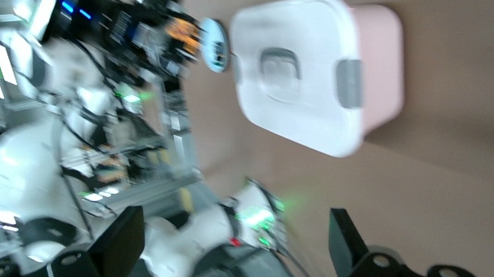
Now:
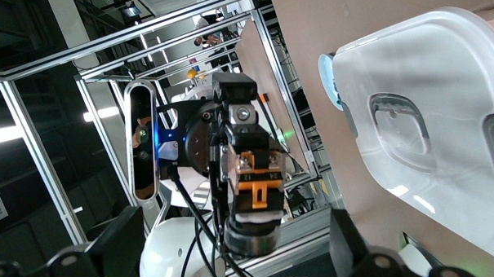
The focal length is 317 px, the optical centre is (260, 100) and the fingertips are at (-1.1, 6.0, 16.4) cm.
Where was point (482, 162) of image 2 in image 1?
[328, 91]
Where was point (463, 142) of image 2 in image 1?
[320, 79]
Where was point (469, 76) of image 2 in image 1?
[332, 37]
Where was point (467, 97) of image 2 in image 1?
[329, 50]
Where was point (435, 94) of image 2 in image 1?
[310, 48]
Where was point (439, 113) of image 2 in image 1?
[310, 61]
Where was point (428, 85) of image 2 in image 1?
[306, 43]
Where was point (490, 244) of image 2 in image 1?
[323, 145]
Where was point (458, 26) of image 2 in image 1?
[334, 5]
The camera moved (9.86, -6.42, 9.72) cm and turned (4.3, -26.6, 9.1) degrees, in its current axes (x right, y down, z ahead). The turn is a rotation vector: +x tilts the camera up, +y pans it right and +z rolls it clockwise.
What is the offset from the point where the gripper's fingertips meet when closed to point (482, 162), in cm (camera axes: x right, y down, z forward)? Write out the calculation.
Same point in image 1: (328, 91)
Lens distortion: small
With the camera's turn undone = (328, 91) rotated by (-4.3, 26.6, -9.1) degrees = (512, 89)
Shift in y = 89 − 162 = -73 px
Pixels from centre = 89 − 100 = -11 px
Depth = (focal length × move down − pixels from centre × move ahead) ÷ shift = (317 × (-6.42) − (-11) × 9.72) ÷ (-73) = (-2035.14 − (-106.92)) ÷ (-73) = -1928.22 ÷ (-73) = 26.4 cm
Right of the camera ≈ 18.7 cm
Down from the camera ≈ 5.2 cm
From the fingertips = (right, down, depth) − fingertips = (18.7, 5.2, 26.4) − (-1.1, 6.0, 16.4) = (19.8, -0.8, 10.0) cm
Between the fingers? no
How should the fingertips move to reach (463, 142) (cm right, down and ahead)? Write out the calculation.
Same point in image 1: (320, 79)
Lens distortion: small
With the camera's turn undone = (320, 79) rotated by (-4.3, 26.6, -9.1) degrees = (497, 76)
Shift in y = 76 − 142 = -66 px
Pixels from centre = 76 − 100 = -24 px
Depth = (focal length × move down − pixels from centre × move ahead) ÷ shift = (317 × (-6.42) − (-24) × 9.72) ÷ (-66) = (-2035.14 − (-233.28)) ÷ (-66) = -1801.86 ÷ (-66) = 27.3 cm
Right of the camera ≈ 17.6 cm
Down from the camera ≈ 3.6 cm
From the fingertips = (right, down, depth) − fingertips = (17.6, 3.6, 27.3) − (-1.1, 6.0, 16.4) = (18.7, -2.4, 10.9) cm
Between the fingers? no
